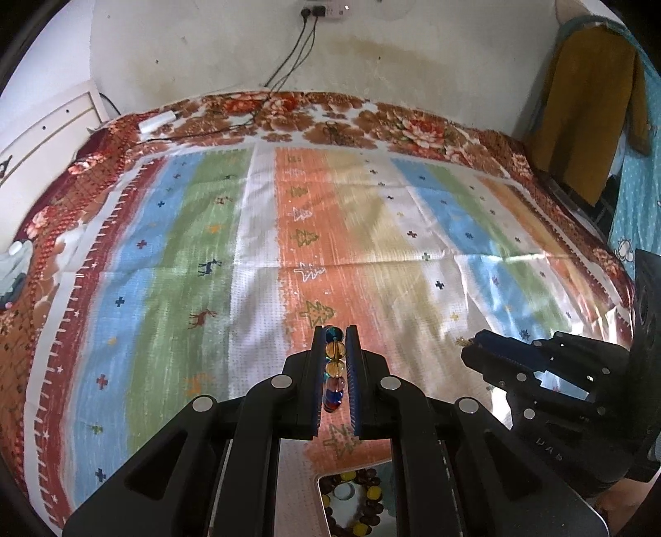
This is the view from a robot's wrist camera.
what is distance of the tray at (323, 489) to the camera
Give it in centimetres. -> roughly 16.9cm
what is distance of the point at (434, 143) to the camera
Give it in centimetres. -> roughly 80.8cm
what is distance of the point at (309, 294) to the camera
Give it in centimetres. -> roughly 32.2cm
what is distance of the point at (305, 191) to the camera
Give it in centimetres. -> roughly 47.4cm
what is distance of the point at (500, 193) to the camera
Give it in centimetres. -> roughly 70.3cm
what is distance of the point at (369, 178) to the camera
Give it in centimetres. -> roughly 54.7cm
